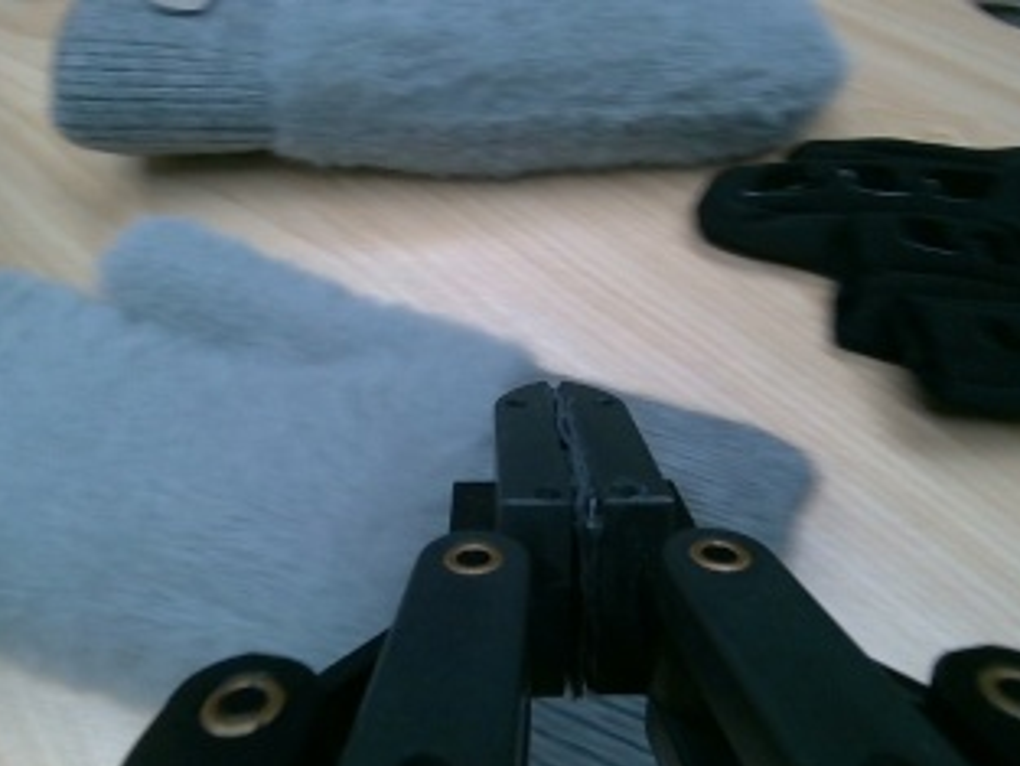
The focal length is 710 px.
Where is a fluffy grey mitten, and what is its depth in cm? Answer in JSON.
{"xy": [454, 89], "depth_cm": 19.4}
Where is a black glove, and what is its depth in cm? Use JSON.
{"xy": [1002, 252], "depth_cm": 17.8}
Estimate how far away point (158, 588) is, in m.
0.138
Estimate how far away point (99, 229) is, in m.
0.212
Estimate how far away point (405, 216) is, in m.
0.210
